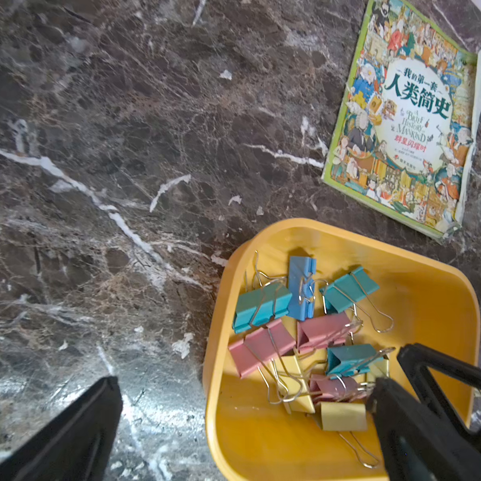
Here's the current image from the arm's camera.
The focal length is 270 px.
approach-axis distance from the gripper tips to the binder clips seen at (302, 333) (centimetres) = 11.7
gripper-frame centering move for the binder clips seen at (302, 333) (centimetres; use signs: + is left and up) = [-5.1, -9.1]
